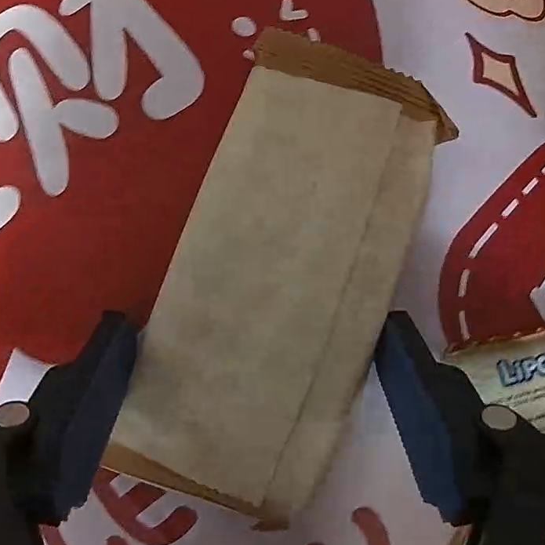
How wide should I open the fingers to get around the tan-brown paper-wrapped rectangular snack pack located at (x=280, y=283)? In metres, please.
0.052 metres or so.
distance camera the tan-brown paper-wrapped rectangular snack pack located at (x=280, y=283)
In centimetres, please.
I'd estimate 10.8 centimetres.
